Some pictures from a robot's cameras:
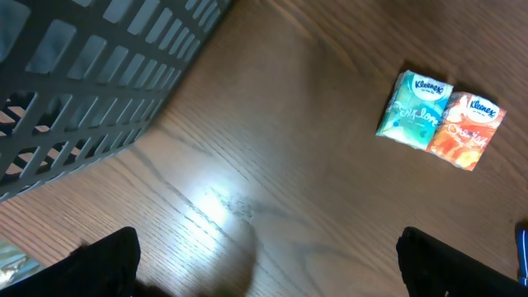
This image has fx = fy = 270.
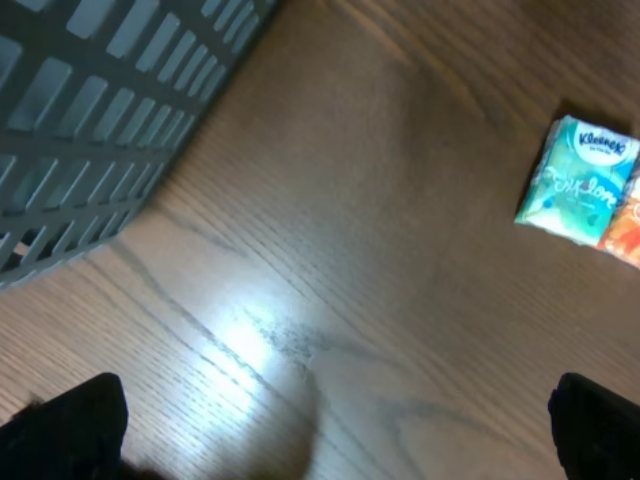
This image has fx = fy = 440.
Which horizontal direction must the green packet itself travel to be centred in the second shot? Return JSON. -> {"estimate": "left"}
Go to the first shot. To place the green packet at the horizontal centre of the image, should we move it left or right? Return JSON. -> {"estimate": "left"}
